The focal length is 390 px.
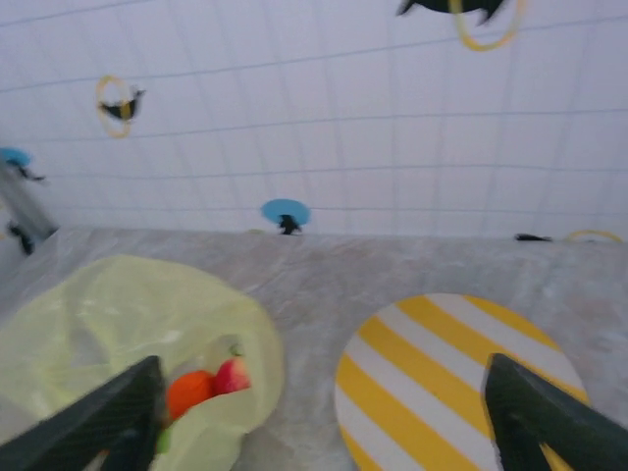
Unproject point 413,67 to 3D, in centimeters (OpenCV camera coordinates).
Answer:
(11.5, -20.2, 45.6)

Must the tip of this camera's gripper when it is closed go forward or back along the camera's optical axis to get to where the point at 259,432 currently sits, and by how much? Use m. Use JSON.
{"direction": "forward", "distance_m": 0.324}

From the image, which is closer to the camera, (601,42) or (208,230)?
(601,42)

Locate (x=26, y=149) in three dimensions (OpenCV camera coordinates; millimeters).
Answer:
(-543, -161, 706)

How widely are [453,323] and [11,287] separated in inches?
29.80

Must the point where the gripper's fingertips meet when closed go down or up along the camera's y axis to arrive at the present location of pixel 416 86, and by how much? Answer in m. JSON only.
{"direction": "up", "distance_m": 0.219}

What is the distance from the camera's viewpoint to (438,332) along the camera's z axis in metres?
0.465

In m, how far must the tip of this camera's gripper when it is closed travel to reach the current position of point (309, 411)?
0.369

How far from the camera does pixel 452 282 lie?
0.525 m

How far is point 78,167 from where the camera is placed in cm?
70.5

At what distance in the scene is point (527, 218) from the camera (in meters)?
0.559

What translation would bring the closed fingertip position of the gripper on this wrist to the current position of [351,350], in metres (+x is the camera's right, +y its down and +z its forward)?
(0.039, 0.103, 0.367)

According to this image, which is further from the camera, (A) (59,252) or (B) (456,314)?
(A) (59,252)

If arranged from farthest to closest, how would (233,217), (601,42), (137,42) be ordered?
(233,217) > (137,42) > (601,42)

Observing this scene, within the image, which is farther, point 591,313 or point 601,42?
point 591,313

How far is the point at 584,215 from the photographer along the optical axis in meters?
0.533

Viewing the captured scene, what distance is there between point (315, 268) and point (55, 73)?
0.497 meters

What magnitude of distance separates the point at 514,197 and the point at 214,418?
0.477 meters

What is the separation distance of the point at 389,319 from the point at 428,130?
0.828 feet

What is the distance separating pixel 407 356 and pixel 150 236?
20.87 inches

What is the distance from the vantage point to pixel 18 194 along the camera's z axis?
771 mm

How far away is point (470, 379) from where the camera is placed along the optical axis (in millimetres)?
416

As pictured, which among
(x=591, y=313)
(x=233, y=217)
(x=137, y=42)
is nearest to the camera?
(x=591, y=313)

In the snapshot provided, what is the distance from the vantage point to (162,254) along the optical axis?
0.683 metres

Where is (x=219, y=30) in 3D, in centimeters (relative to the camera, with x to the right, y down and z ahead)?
(-12.4, -25.9, 48.1)

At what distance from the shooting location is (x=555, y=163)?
494 millimetres

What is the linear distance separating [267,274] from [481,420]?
1.147 ft
